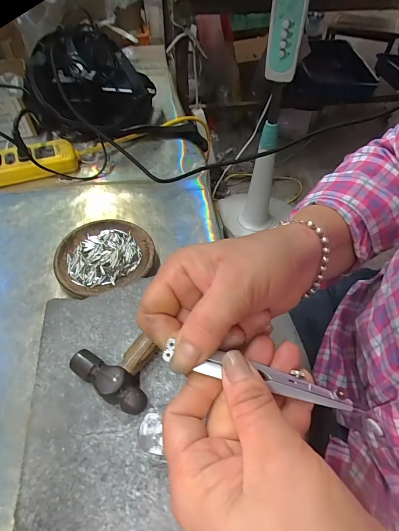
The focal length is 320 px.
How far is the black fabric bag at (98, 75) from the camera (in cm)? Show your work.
Opposite edges: (24, 86), (156, 87)
True size ≈ 23.1 cm
Size in the image = √((156 − 24)² + (87 − 86)²) = 132 px
Depth = focal length × true size ÷ size in the image = 320 × 23.1 ÷ 132 = 56.0 cm
